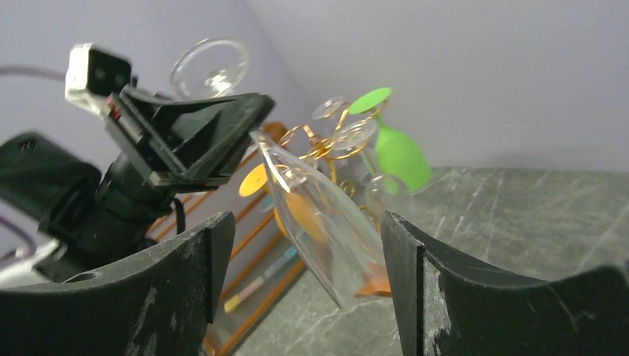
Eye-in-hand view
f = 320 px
<question>Am I right that the surface at (449, 91) is closer to the camera than the surface at (167, 198), or not?
A: Yes B: No</question>
<answer>B</answer>
<question>Report the depth value at the surface at (219, 176).
A: 168mm B: 255mm</question>
<answer>B</answer>
<question>How far is the surface at (145, 271) from where the picture was taken?
A: 131mm B: 76mm C: 44mm</question>
<answer>B</answer>
